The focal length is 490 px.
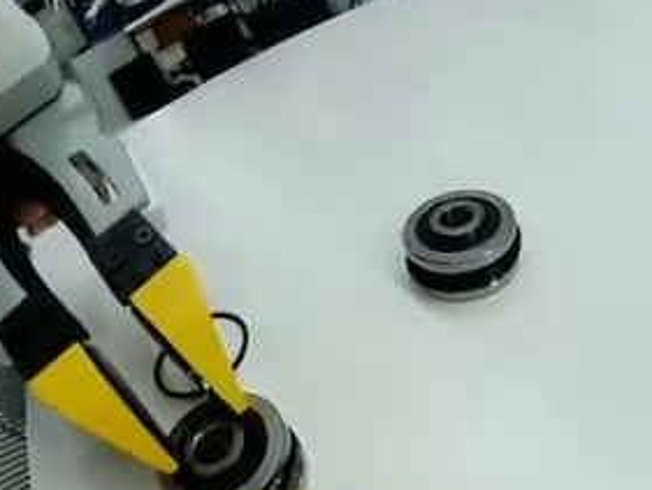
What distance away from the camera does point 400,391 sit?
147 mm

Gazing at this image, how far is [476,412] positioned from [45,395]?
0.123 meters

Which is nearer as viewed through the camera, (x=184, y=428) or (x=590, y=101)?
(x=184, y=428)

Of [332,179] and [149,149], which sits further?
[149,149]

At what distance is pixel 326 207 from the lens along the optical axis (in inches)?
9.62

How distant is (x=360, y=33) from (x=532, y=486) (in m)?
0.483

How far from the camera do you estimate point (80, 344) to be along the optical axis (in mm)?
125

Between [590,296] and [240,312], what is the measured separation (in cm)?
13.7

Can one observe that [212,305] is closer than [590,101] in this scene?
Yes

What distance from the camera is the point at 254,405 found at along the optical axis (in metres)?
0.136

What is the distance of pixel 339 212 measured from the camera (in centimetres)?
23.8

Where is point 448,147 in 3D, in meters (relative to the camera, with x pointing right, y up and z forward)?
(0.065, 0.051, 0.250)

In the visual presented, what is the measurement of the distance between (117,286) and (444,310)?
0.108 metres

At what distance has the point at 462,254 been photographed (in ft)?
0.523

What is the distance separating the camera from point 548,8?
0.388 m

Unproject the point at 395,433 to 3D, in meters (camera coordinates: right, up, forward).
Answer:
(0.021, -0.054, 0.135)

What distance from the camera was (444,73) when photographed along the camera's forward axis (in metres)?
0.334

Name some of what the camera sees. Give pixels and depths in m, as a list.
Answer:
- metal wheel [226, 447]: 0.127 m
